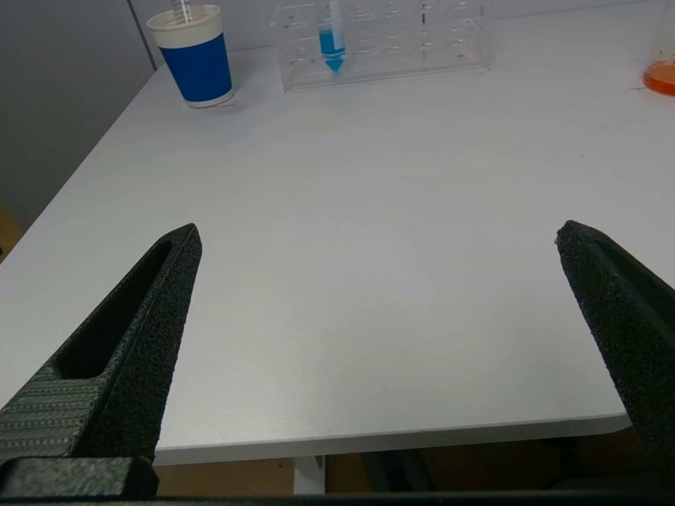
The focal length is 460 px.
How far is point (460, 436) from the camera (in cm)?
21.5
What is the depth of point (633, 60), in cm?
47.5
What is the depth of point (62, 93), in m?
0.79
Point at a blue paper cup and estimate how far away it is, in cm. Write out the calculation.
Position in the image: (186, 30)
Opposite edges: (168, 65), (225, 47)
Size in pixels = √((225 − 168)² + (65 − 47)²) = 60 px
True size ≈ 6.4 cm
Distance from the camera = focal length × true size ÷ size in pixels = 460 × 6.4 ÷ 60 = 49.1 cm
